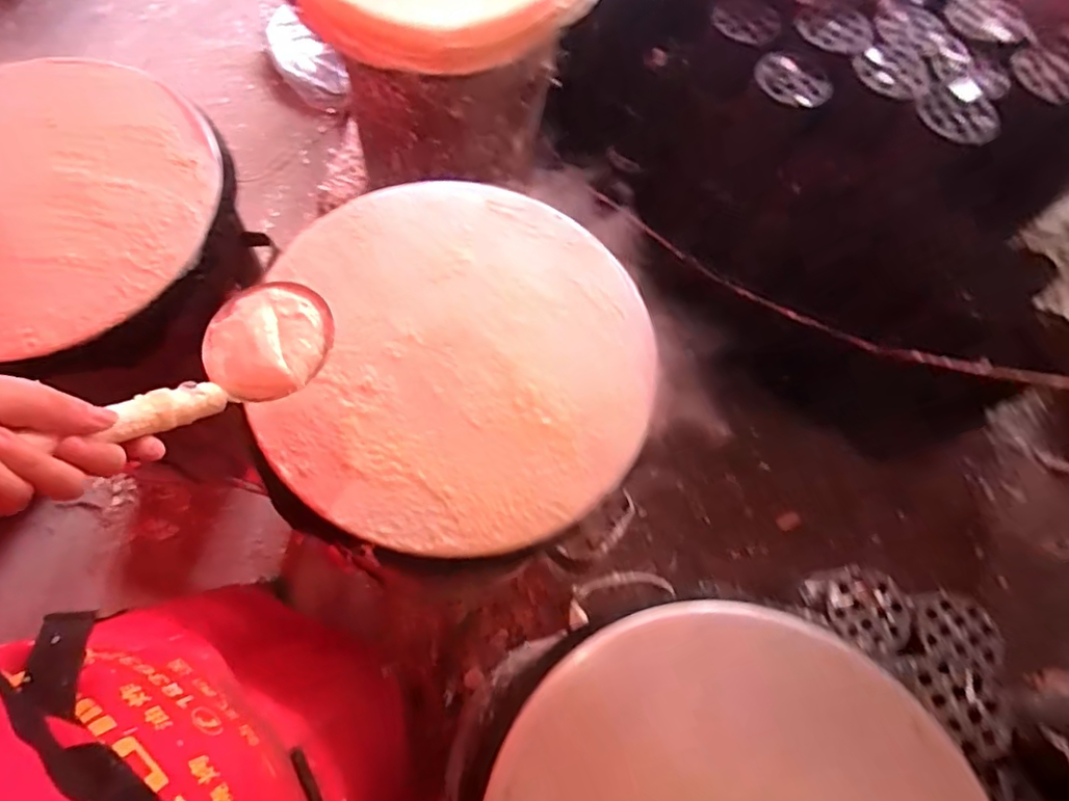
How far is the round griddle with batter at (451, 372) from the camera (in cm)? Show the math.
Endpoints: (245, 405), (654, 405)
Actual span: about 37.6 cm
Span in the image = 654 - 245 = 409 px
Focal length: about 620 px
Depth = focal length * actual span / span in the image = 620 * 37.6 / 409 = 57.0 cm
